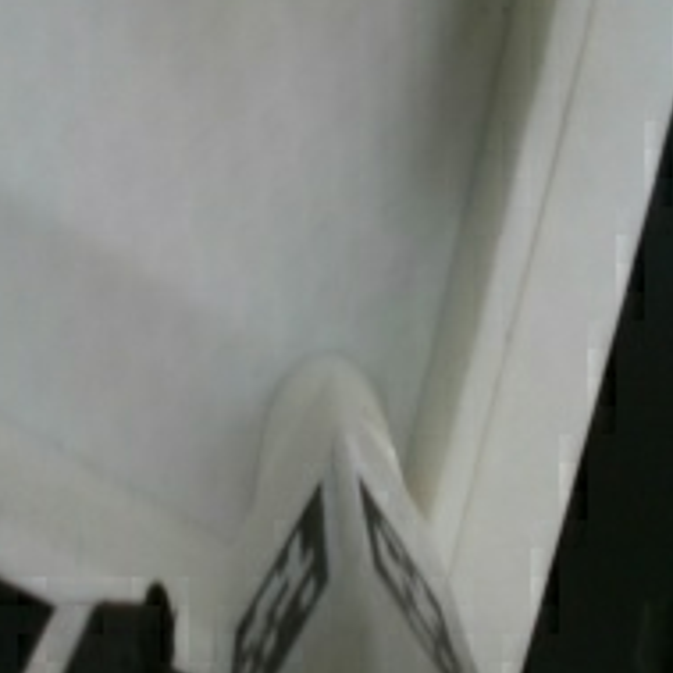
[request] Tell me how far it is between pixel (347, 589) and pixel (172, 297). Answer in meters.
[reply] 0.083 m.
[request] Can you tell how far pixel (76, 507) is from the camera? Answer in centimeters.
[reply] 12.7 cm.
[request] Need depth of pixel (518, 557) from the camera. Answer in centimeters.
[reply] 12.1 cm.
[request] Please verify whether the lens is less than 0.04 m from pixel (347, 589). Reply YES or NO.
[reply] NO.
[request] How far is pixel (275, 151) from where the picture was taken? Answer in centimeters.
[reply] 13.4 cm.
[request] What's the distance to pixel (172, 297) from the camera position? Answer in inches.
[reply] 5.4 in.
